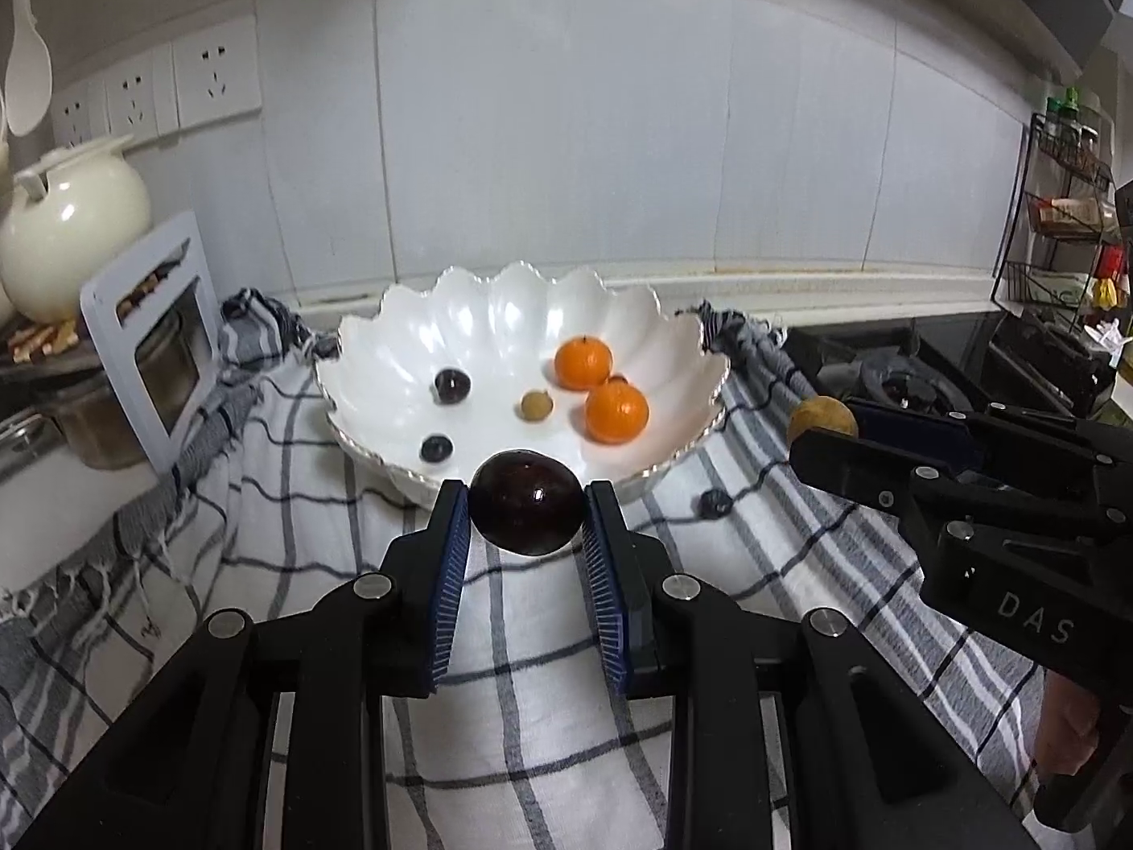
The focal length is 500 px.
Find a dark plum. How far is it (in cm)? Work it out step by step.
Location: (528, 502)
Edge pixels: (503, 549), (549, 457)
Size in the image = √((549 - 503)² + (549 - 457)²) = 103 px
Physical size ≈ 2.5 cm
Distance from the camera = focal length · physical size / size in the image = 500 · 2.5 / 103 = 12.1 cm
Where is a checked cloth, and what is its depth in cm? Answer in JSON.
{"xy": [290, 546], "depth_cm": 27.2}
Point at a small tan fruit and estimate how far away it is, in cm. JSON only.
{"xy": [536, 406], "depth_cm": 35.9}
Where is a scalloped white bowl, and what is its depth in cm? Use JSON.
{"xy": [403, 336], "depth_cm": 40.1}
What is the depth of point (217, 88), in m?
0.322
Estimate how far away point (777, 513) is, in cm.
28.6
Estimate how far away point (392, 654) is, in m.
0.068
